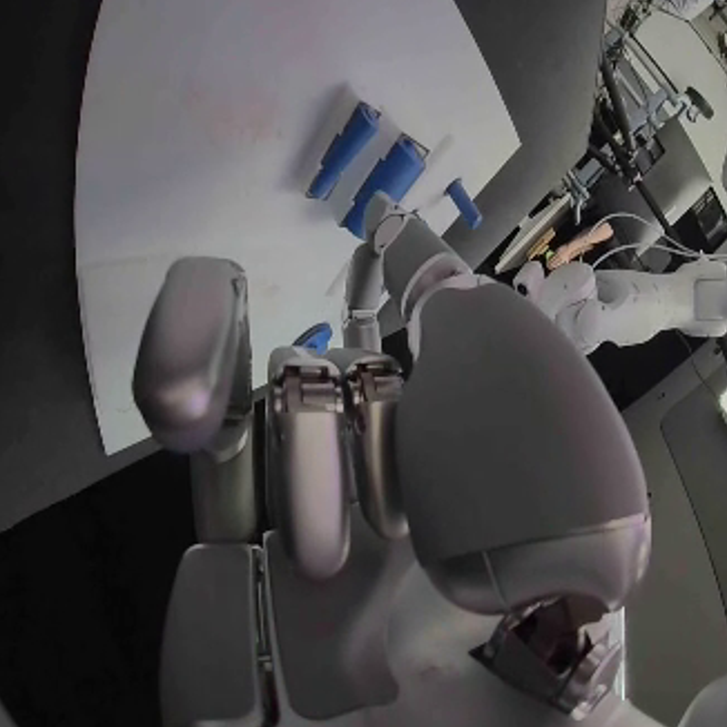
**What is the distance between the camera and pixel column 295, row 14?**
3.3 inches.

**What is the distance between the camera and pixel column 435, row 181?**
9.5 inches.

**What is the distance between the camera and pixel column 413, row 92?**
5.9 inches.

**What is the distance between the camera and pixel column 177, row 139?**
3.9 inches.

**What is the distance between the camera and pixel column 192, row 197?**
5.0 inches.

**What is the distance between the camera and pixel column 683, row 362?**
61.9 inches.

